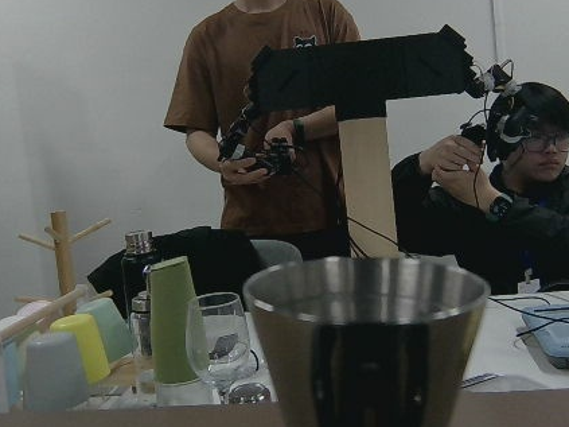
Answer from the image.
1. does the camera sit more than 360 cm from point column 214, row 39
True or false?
False.
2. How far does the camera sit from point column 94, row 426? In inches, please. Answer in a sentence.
The estimated depth of point column 94, row 426 from the camera is 26.2 in.
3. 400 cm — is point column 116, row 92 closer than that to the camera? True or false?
True.
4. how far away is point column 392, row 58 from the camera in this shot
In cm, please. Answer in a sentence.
The estimated depth of point column 392, row 58 from the camera is 118.6 cm.
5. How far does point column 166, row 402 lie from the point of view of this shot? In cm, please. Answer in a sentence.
Looking through the camera, point column 166, row 402 is about 80.7 cm away.
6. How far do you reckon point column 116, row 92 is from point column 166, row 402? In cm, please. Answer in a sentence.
Going straight from point column 116, row 92 to point column 166, row 402 covers 202.2 cm.
